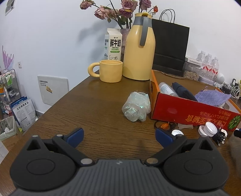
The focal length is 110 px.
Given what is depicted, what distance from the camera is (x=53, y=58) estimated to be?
80.9cm

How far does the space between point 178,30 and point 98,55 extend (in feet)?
1.792

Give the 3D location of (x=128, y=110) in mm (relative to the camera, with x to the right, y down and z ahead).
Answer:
(18, 20, 240)

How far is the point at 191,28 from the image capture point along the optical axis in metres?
0.505

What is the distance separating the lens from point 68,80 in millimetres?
887

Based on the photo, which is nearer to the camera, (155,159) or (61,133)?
(155,159)

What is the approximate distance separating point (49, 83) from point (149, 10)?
103.4cm

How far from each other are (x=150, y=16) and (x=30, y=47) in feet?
3.747

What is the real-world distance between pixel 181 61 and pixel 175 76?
205 mm

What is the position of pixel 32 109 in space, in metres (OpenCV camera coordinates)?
(-1.102, 0.108, 1.101)

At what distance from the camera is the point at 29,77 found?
97.1cm

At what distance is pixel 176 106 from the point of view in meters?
0.227

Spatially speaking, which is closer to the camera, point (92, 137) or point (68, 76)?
point (92, 137)

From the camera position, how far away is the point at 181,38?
476 mm

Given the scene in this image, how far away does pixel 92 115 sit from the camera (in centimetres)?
26.0

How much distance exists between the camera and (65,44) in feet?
2.402

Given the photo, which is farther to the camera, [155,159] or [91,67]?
[91,67]
